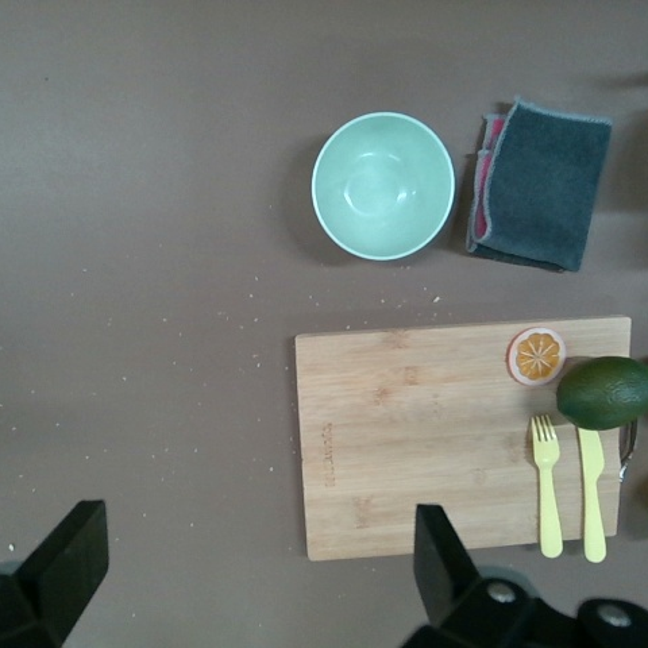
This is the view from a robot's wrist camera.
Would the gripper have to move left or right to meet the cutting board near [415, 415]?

Right.

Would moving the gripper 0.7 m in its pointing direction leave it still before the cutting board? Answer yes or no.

No.

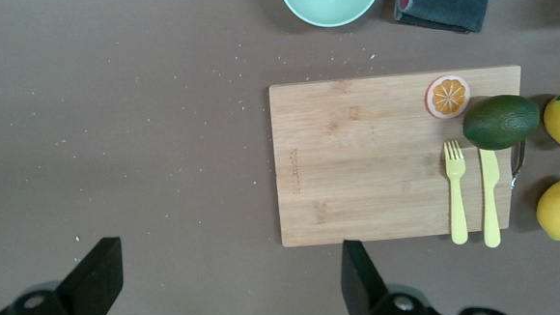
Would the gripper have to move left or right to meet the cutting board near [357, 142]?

Right.

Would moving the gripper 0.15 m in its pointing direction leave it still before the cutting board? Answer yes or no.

Yes.

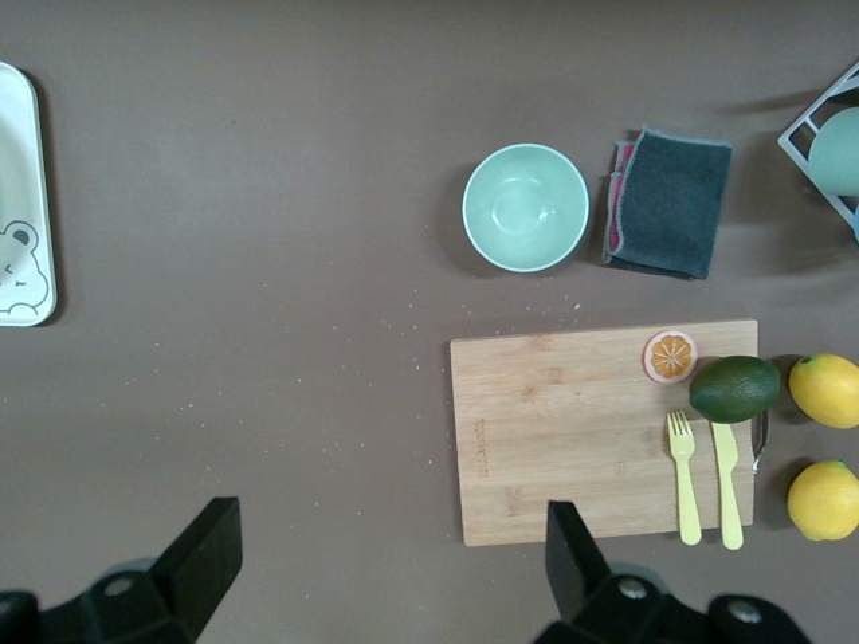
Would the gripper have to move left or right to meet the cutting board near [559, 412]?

Right.

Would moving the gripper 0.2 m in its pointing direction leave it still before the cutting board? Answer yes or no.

Yes.

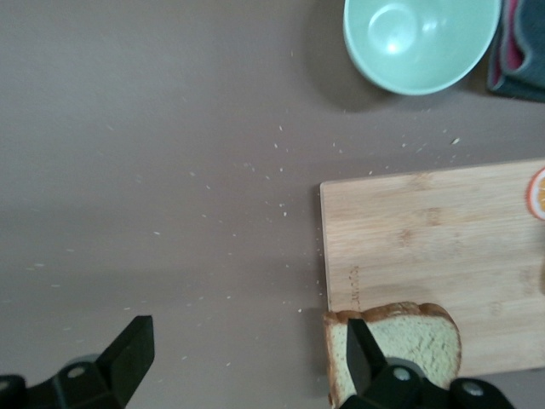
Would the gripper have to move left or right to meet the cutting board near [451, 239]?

Right.

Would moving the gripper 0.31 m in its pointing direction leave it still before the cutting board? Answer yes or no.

No.

